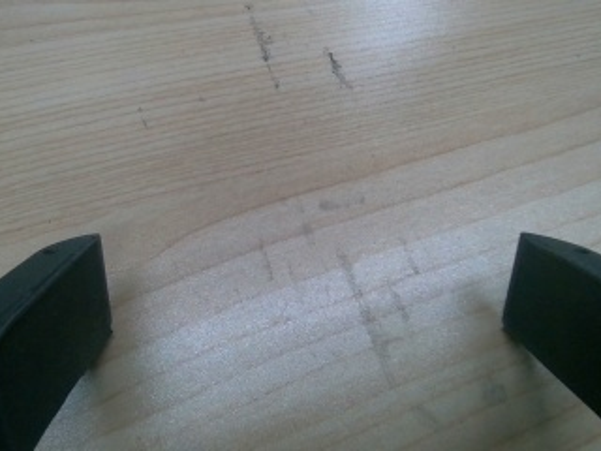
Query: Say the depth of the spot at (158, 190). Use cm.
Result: 11.1
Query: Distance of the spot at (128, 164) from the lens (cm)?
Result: 11.4
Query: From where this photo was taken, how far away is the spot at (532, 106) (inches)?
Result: 5.2
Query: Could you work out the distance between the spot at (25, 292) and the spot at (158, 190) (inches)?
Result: 2.1
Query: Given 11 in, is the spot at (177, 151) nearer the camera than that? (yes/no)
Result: yes
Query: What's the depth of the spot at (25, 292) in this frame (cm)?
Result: 6.0
